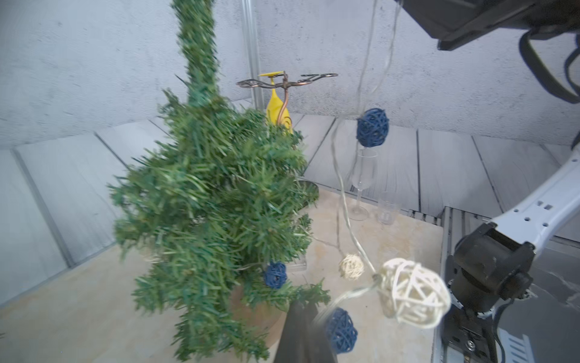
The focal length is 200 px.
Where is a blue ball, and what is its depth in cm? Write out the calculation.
Position in the image: (275, 274)
Opposite edges: (264, 276), (286, 276)
Size in the image = 286 - 264 = 22 px
True size ≈ 2.5 cm
Distance from the camera = focal length · true size / size in the image = 200 · 2.5 / 22 = 22.7 cm
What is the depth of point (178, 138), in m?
0.18
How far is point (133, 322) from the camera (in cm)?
35.3
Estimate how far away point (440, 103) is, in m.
0.53
